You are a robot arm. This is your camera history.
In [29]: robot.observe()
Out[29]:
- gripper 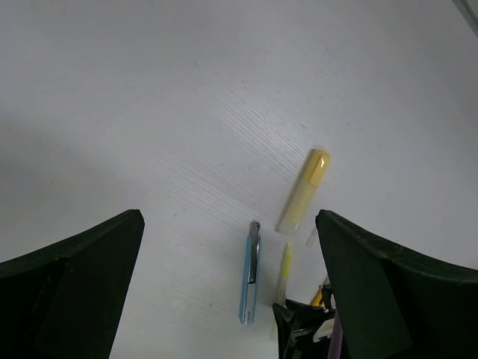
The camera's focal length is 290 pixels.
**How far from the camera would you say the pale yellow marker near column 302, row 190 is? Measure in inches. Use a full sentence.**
Seen from the camera, the pale yellow marker near column 302, row 190 lies at a depth of 15 in.

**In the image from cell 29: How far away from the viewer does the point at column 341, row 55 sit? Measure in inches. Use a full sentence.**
In camera coordinates, the point at column 341, row 55 has a depth of 15 in.

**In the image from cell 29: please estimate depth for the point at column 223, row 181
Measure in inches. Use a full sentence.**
The point at column 223, row 181 sits 14 in from the camera.

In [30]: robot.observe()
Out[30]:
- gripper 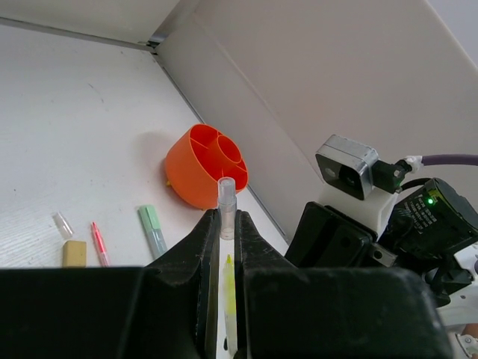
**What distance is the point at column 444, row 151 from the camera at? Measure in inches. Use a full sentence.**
The point at column 444, row 151 lies at roughly 25 in from the camera.

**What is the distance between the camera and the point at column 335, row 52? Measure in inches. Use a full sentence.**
In camera coordinates, the point at column 335, row 52 has a depth of 27 in.

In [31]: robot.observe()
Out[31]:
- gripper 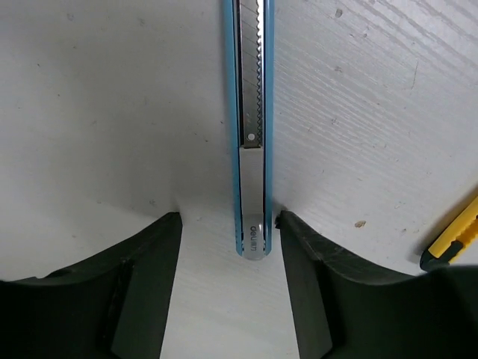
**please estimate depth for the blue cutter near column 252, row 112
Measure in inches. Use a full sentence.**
The z-distance from the camera to the blue cutter near column 252, row 112 is 5 in.

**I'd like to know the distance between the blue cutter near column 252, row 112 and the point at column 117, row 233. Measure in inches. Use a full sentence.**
Between the blue cutter near column 252, row 112 and the point at column 117, row 233, the distance is 4 in.

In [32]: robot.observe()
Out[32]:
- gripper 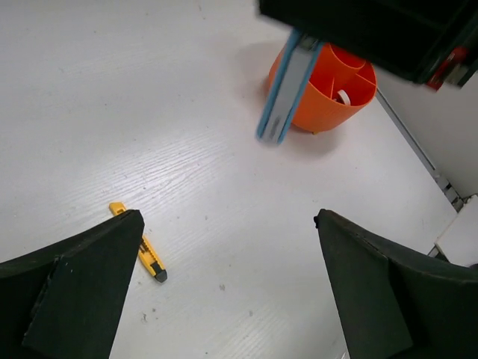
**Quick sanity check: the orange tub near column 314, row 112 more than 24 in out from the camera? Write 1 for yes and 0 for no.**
0

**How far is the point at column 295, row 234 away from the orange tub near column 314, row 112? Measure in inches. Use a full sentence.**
The direct distance between the point at column 295, row 234 and the orange tub near column 314, row 112 works out to 7 in.

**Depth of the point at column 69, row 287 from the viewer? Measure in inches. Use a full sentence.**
The estimated depth of the point at column 69, row 287 from the camera is 3 in.

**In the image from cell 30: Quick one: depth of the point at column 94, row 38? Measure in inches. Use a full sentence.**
The camera depth at the point at column 94, row 38 is 24 in.

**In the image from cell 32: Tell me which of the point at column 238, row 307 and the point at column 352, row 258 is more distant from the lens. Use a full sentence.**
Between the point at column 238, row 307 and the point at column 352, row 258, the one lying at greater depth is the point at column 238, row 307.

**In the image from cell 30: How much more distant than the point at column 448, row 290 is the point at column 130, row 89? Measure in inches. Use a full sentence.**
Along the depth axis, the point at column 130, row 89 lies beyond the point at column 448, row 290 by 12 in.

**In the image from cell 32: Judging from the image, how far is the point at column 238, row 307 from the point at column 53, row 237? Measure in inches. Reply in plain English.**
Straight-line distance, the point at column 238, row 307 to the point at column 53, row 237: 8 in.

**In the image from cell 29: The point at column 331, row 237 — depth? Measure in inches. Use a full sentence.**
Along the camera's viewing axis, the point at column 331, row 237 is 5 in out.

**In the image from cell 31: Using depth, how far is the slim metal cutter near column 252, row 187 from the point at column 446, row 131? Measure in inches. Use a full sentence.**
The estimated distance from the point at column 446, row 131 to the slim metal cutter near column 252, row 187 is 3 in.

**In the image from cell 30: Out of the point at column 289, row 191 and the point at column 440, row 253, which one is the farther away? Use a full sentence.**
Measured from the camera, the farther of the point at column 289, row 191 and the point at column 440, row 253 is the point at column 289, row 191.

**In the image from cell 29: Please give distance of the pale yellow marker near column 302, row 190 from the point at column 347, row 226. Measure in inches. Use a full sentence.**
The straight-line distance between the pale yellow marker near column 302, row 190 and the point at column 347, row 226 is 10 in.

